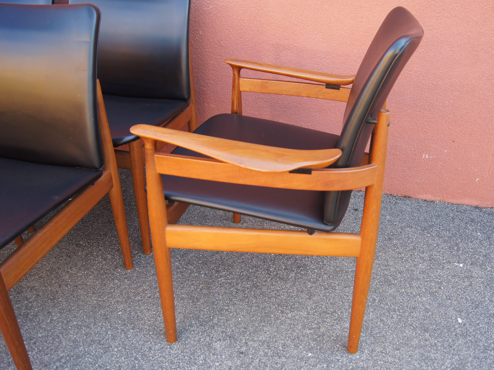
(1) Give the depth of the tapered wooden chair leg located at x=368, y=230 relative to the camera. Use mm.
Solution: 1071
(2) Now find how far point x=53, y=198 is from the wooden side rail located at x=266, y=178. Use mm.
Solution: 495
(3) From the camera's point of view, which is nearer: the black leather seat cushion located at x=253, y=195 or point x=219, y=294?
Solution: black leather seat cushion located at x=253, y=195
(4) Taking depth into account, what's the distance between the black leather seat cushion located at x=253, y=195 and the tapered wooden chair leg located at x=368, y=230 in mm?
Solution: 278
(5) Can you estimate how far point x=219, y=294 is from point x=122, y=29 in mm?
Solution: 907
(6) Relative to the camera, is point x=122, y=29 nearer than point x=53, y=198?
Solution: no
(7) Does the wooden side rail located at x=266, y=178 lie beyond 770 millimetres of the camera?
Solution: yes
